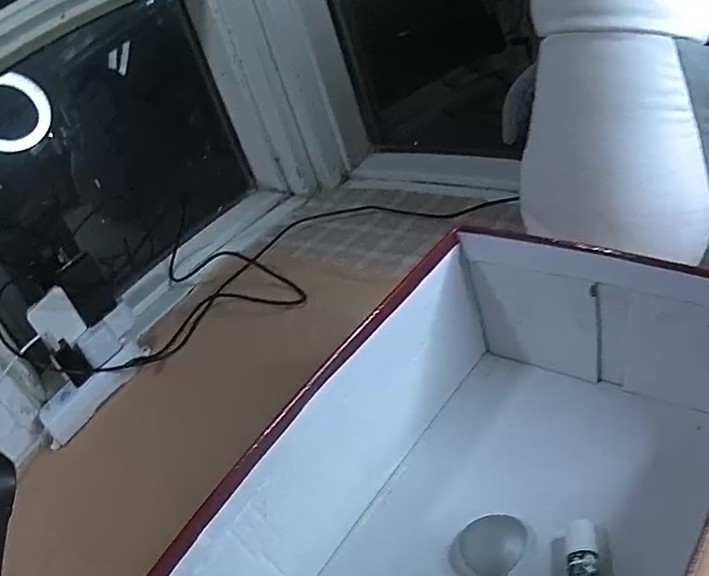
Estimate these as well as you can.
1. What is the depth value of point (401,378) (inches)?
approx. 12.7 inches
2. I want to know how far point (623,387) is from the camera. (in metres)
approx. 0.323 metres
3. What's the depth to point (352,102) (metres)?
approx. 0.701 metres
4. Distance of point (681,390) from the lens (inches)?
approx. 11.6 inches
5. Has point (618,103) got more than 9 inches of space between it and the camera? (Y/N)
Y
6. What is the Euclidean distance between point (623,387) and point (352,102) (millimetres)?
approx. 511 millimetres
